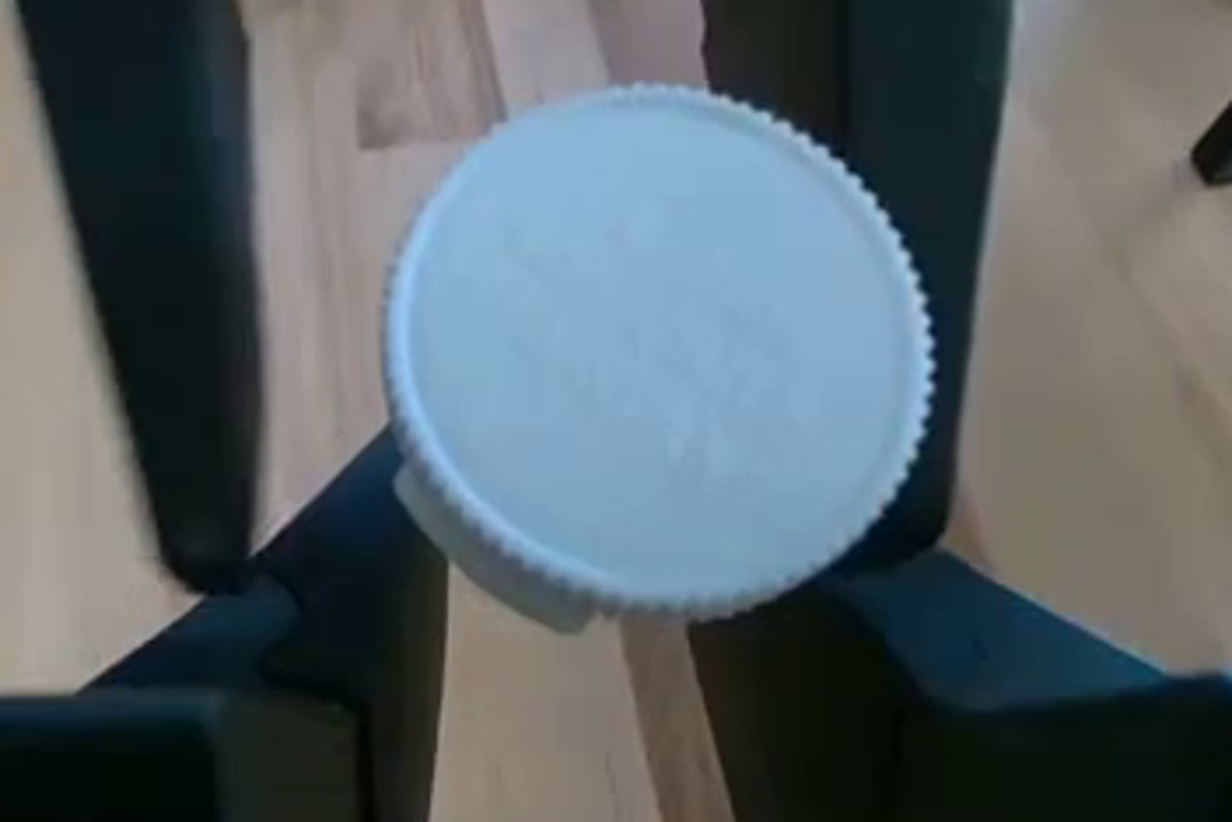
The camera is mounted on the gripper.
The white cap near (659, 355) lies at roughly 6.0 centimetres from the camera.
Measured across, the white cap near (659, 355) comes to 2.9 centimetres.
